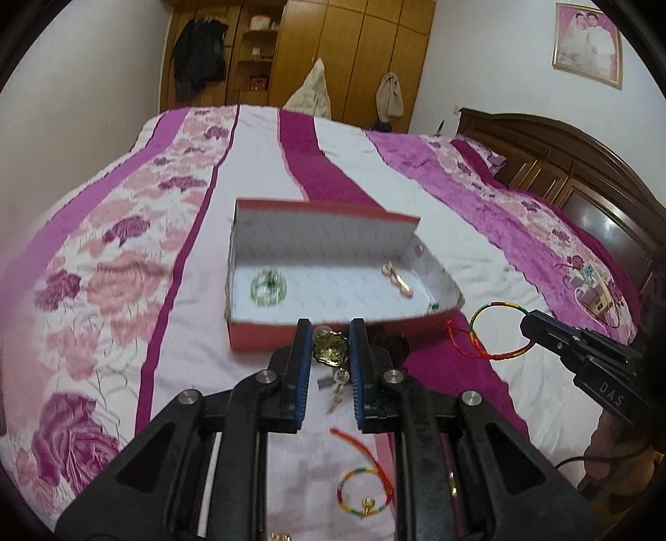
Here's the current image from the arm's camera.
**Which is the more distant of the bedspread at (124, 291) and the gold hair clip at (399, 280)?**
It would be the gold hair clip.

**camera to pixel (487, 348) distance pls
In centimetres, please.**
Maybe 28.6 cm.

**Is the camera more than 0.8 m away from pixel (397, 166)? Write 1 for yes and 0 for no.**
1

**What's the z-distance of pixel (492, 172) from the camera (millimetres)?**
Looks like 1309 mm.

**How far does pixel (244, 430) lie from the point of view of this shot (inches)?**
Around 2.1 in.

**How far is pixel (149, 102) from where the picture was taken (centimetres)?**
Looks like 185.5 cm.

